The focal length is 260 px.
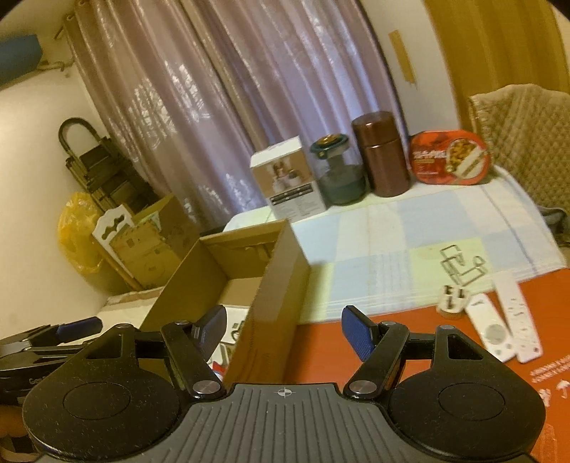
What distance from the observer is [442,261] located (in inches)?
15.93

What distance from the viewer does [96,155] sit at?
152.4 cm

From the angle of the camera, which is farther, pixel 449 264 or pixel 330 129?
pixel 330 129

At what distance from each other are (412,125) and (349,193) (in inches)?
32.71

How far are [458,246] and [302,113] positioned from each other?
1.255 metres

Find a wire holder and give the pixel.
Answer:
(460, 264)

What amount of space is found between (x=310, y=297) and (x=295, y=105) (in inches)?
49.69

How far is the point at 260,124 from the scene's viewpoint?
1.416 meters

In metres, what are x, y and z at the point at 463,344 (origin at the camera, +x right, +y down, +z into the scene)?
(0.060, 0.032, 0.070)

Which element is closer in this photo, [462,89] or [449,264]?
[449,264]

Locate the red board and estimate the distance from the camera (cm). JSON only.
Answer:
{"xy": [320, 350], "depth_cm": 38.5}

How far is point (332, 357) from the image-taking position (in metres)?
0.367

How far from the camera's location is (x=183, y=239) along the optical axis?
1309mm

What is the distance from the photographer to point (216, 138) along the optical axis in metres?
1.555

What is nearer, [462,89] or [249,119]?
[462,89]

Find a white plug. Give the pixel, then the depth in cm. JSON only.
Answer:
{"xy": [452, 301], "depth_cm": 32.3}

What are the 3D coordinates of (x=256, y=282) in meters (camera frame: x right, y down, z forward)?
(-0.059, 0.078, 0.572)

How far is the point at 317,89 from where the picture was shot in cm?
125.9

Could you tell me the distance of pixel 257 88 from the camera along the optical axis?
129.5 centimetres

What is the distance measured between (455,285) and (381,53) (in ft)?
4.252
